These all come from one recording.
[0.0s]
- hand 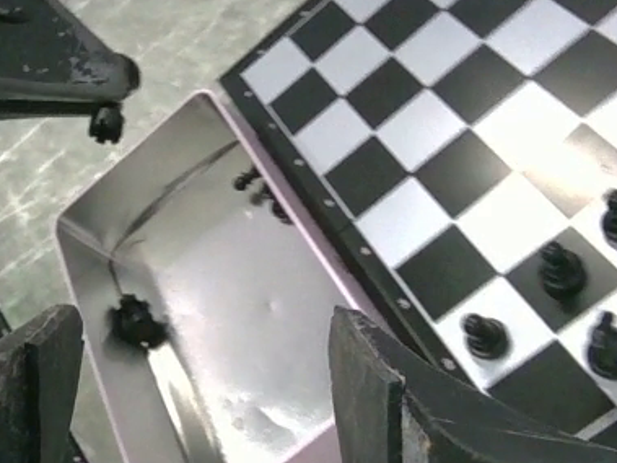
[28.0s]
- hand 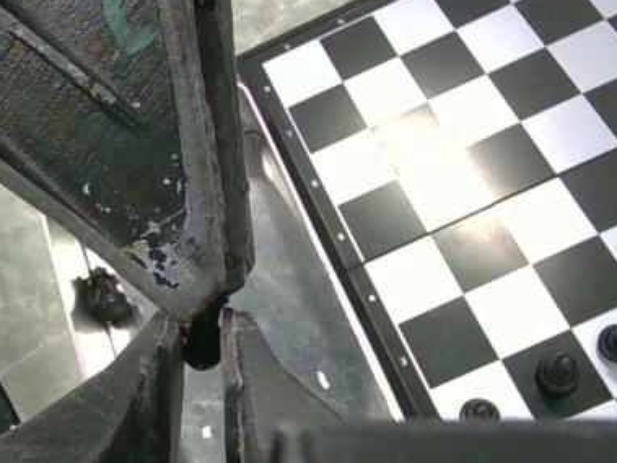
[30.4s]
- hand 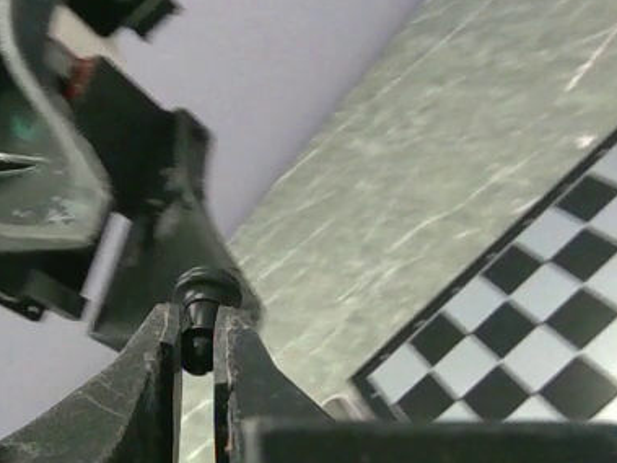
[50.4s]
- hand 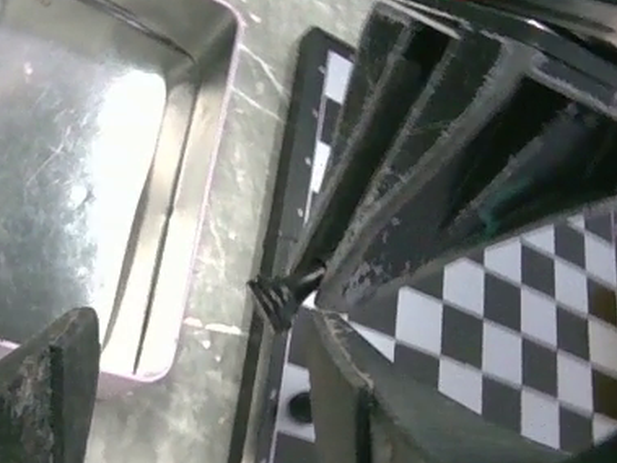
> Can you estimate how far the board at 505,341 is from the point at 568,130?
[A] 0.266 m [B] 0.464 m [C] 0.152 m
[A] 0.266 m
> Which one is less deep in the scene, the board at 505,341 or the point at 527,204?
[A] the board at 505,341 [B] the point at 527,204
[B] the point at 527,204
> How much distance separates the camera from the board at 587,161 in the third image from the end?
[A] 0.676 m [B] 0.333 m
[B] 0.333 m
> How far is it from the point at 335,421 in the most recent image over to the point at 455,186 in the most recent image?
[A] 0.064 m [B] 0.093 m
[B] 0.093 m
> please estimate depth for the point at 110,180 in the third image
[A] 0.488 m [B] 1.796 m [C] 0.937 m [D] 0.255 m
[D] 0.255 m
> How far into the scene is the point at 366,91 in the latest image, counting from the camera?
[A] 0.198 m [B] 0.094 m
[A] 0.198 m
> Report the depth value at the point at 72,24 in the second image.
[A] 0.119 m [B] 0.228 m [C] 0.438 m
[A] 0.119 m
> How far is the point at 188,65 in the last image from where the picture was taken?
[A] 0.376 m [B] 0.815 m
[A] 0.376 m
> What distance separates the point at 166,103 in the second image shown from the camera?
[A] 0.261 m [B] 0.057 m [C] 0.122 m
[C] 0.122 m
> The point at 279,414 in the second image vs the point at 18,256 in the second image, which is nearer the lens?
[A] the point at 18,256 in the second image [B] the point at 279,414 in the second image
[B] the point at 279,414 in the second image
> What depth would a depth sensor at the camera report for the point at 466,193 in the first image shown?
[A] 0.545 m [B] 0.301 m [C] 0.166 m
[B] 0.301 m
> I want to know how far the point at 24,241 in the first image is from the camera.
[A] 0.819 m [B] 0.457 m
[B] 0.457 m
